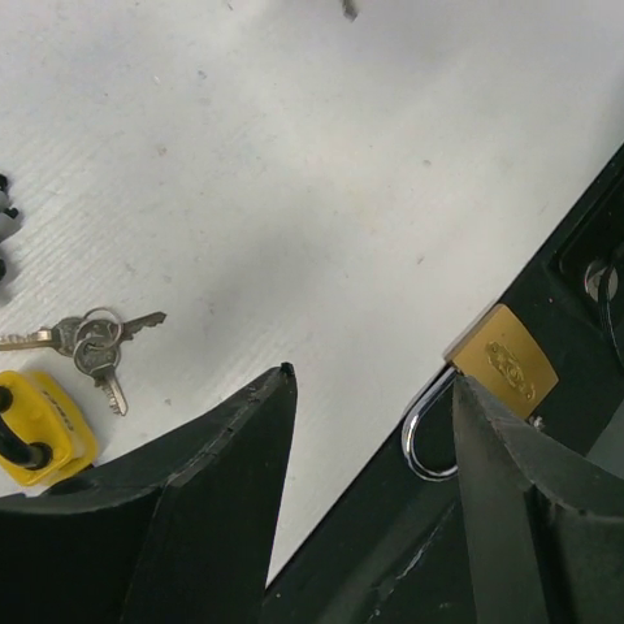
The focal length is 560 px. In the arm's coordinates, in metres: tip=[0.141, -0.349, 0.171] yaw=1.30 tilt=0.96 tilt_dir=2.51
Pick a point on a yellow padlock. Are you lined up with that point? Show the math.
Yellow padlock: at (25, 419)
Spot straight below the gripper: (247, 347)
Error right in the picture ≈ -0.094 m
Error up in the picture ≈ -0.023 m
Picture right, in the arm's axes = (cos(yaw), sin(yaw)) = (cos(1.30), sin(1.30)) = (0.267, 0.964)
Picture up, in the arm's axes = (-sin(yaw), cos(yaw)) = (-0.964, 0.267)
Move = error right · picture right + error up · picture up = -0.094 · (0.267, 0.964) + (-0.023) · (-0.964, 0.267) = (-0.003, -0.097) m
Goal = tip + move = (0.141, -0.349) + (-0.003, -0.097) = (0.138, -0.446) m
Distance to move = √((-0.003)² + (-0.097)²) = 0.097 m
Lined up (within 0.02 m)? 0.097 ≥ 0.02, so no
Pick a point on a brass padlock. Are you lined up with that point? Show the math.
Brass padlock: at (506, 365)
Spot straight below the gripper: (247, 347)
Error right in the picture ≈ 0.153 m
Error up in the picture ≈ -0.014 m
Picture right, in the arm's axes = (cos(yaw), sin(yaw)) = (cos(1.30), sin(1.30)) = (0.267, 0.964)
Picture up, in the arm's axes = (-sin(yaw), cos(yaw)) = (-0.964, 0.267)
Move = error right · picture right + error up · picture up = 0.153 · (0.267, 0.964) + (-0.014) · (-0.964, 0.267) = (0.054, 0.144) m
Goal = tip + move = (0.141, -0.349) + (0.054, 0.144) = (0.195, -0.205) m
Distance to move = √(0.054² + 0.144²) = 0.154 m
Lined up (within 0.02 m)? 0.154 ≥ 0.02, so no
